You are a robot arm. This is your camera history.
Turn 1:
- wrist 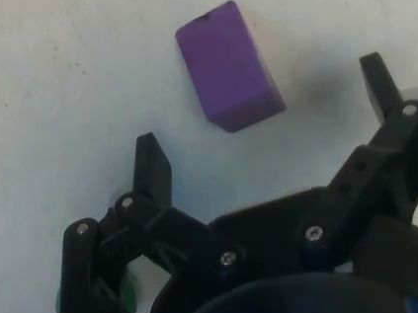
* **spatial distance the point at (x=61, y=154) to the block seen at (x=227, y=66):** 98 millimetres
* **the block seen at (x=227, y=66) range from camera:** 249 millimetres
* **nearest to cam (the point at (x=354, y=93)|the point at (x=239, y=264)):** the point at (x=239, y=264)
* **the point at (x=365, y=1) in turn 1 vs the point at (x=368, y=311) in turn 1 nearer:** the point at (x=368, y=311) in turn 1
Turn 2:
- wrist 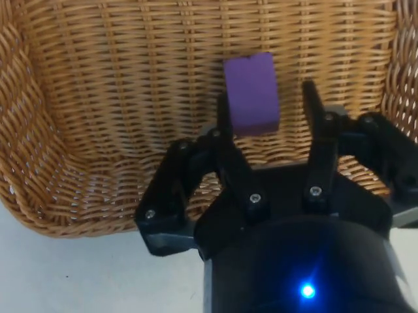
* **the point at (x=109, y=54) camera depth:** 259 millimetres
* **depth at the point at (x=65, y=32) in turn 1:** 259 millimetres
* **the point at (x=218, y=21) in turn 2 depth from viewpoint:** 250 millimetres
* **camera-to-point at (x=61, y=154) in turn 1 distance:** 293 millimetres
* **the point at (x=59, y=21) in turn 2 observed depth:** 246 millimetres
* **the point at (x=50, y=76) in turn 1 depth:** 270 millimetres
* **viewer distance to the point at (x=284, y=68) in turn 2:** 271 millimetres
